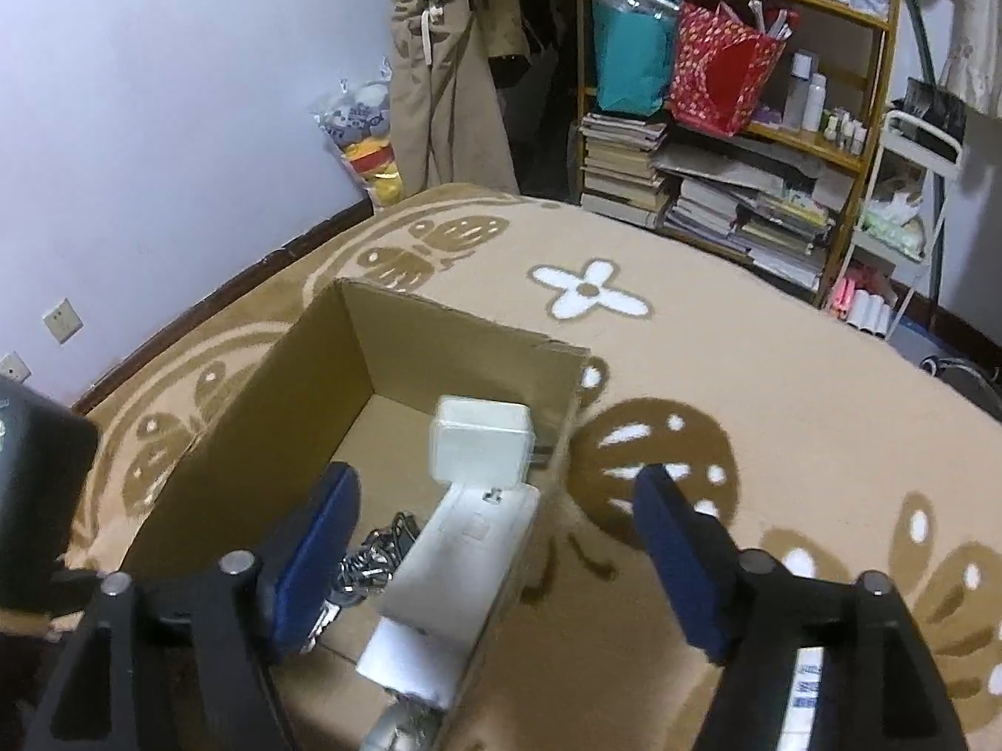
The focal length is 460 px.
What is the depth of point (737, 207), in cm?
91.2
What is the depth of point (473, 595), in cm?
19.0
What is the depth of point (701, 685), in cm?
17.6
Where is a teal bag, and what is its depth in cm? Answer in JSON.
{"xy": [631, 52], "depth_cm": 75.0}
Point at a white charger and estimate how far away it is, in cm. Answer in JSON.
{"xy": [479, 446], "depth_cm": 22.8}
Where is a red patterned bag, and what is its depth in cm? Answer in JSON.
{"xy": [719, 66], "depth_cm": 64.8}
